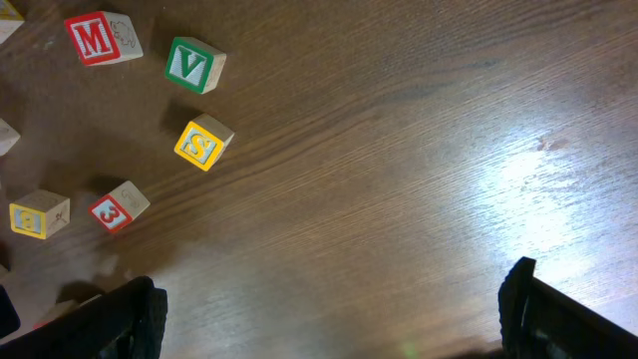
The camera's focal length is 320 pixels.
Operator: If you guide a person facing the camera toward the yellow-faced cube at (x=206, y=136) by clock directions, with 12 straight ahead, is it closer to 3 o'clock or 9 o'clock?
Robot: 3 o'clock.
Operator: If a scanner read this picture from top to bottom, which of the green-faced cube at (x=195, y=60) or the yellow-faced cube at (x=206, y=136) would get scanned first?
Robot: The green-faced cube.
